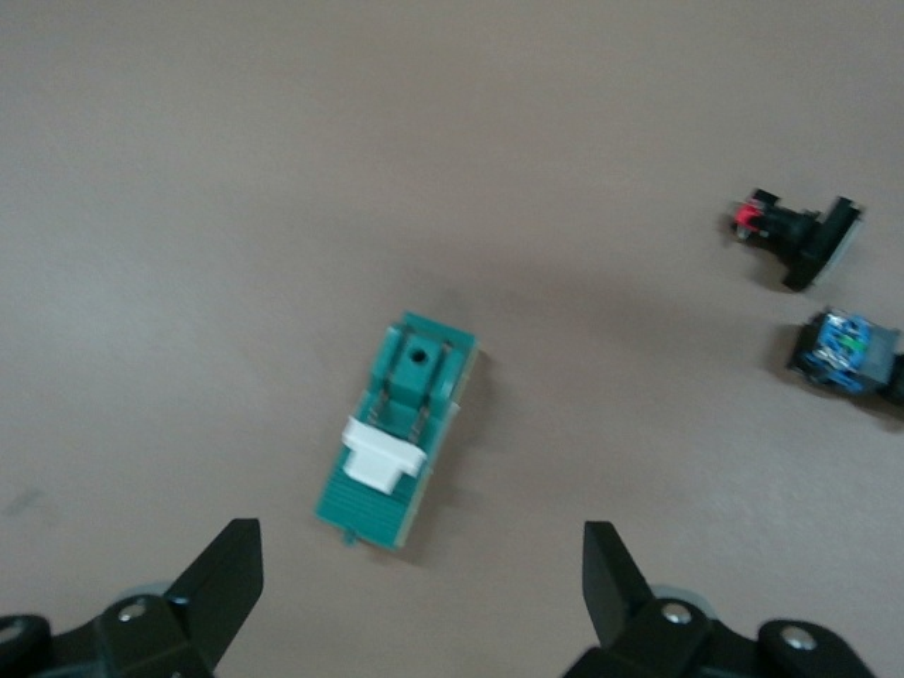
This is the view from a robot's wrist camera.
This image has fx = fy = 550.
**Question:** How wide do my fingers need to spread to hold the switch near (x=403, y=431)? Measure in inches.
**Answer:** About 1.9in.

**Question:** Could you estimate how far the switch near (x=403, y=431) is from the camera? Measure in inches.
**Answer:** The depth is 10.9in.

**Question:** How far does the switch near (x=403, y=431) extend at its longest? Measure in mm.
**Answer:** It's 120mm long.

